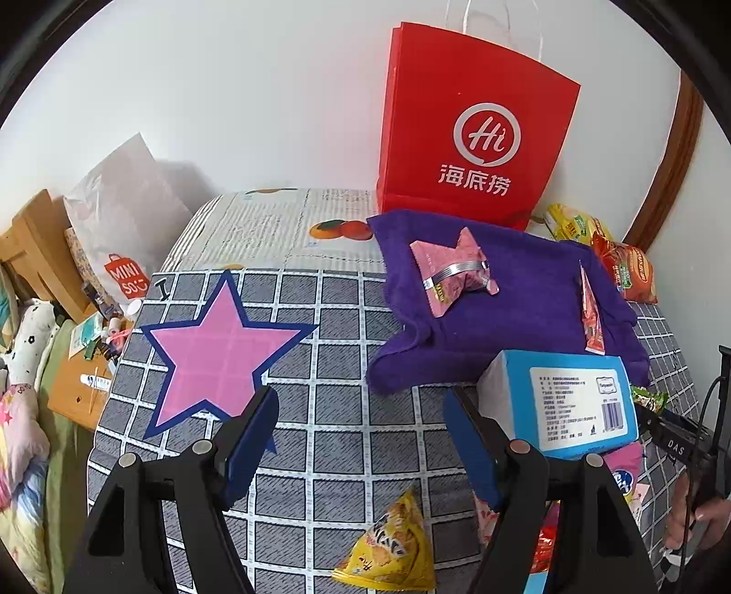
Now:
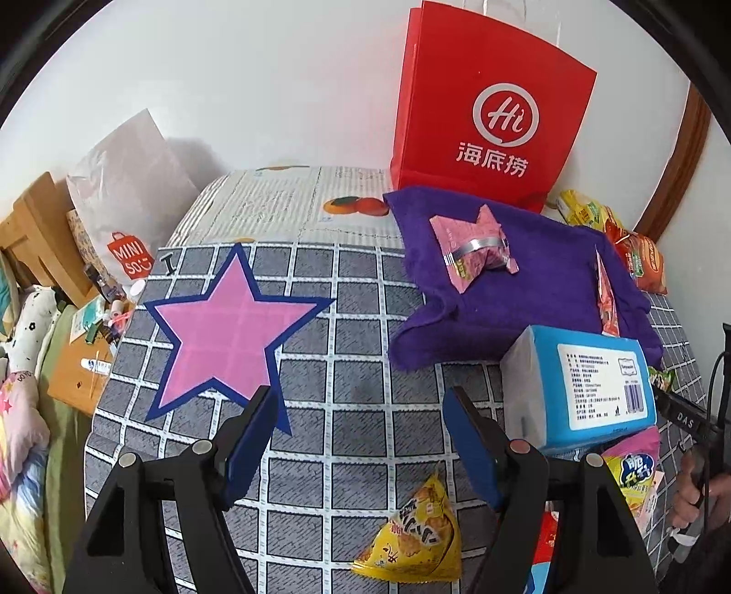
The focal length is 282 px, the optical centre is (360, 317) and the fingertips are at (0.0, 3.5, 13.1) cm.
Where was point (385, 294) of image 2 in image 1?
[365, 320]
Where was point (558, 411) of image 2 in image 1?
[528, 434]
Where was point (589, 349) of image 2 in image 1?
[564, 370]
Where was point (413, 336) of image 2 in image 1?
[389, 362]
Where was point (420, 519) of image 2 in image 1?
[389, 533]
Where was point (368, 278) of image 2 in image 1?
[350, 303]
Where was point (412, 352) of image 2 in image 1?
[389, 377]
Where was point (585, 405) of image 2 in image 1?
[557, 426]
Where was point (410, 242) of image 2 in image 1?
[391, 267]
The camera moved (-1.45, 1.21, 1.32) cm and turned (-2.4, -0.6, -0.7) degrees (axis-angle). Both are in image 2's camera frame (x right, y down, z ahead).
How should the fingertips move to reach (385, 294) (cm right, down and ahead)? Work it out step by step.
Same point in image 1: (365, 320)
Lens distortion: small
Corrected for the turn = (365, 320) rotated by (2.4, 0.6, 0.7) degrees = (368, 308)
Parallax in x = 368 − 385 = -17 px
Pixels from centre = 368 − 360 = 8 px
Depth = (focal length × move right − pixels from centre × move ahead) / parallax = (282 × (-1.45) − 8 × 1.32) / (-17) = (-408.9 − 10.56) / (-17) = -419.46 / (-17) = 24.7 cm
Right of the camera = (x − centre x) × depth / focal length = (385 − 360) × 24.7 / 282 = 2.2 cm
Down from the camera = (y − centre y) × depth / focal length = (294 − 317) × 24.7 / 282 = -2.0 cm
Offset = (right, down, depth) − fingertips = (2.2, -2.0, 24.7) − (0.0, 3.5, 13.1) = (2.2, -5.5, 11.6) cm
Would closing now pinch that exact spot? no
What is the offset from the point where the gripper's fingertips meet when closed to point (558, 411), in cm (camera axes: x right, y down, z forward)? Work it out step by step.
Same point in image 1: (528, 434)
Lens distortion: too large to triangulate
Estimated depth ≈ 14.0 cm
Right of the camera ≈ 12.7 cm
Down from the camera ≈ 6.0 cm
Offset = (right, down, depth) − fingertips = (12.7, 6.0, 14.0) − (0.0, 3.5, 13.1) = (12.7, 2.5, 0.9) cm
Would closing now pinch that exact spot? no
